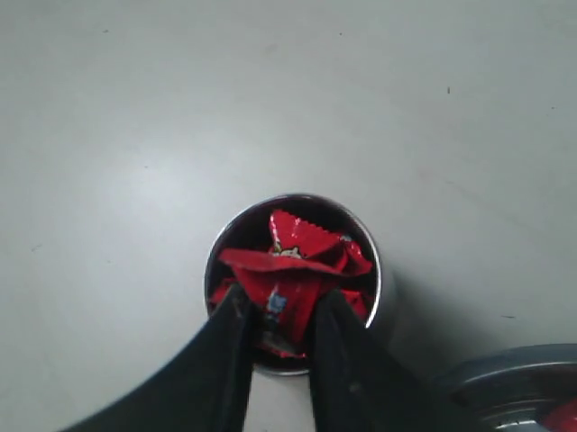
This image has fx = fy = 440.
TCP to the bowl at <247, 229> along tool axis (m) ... 0.060
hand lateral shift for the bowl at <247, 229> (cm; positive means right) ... -1.5
